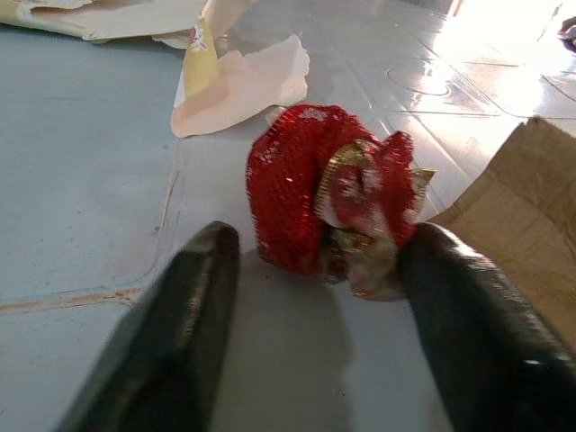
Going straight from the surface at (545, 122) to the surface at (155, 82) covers 16 cm.
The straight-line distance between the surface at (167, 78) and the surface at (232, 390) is 16 cm.
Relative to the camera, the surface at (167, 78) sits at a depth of 18 cm.
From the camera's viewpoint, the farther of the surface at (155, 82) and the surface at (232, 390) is the surface at (155, 82).
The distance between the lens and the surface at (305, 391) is 8 cm.
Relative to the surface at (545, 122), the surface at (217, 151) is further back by 3 cm.
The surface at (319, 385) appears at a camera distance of 8 cm.
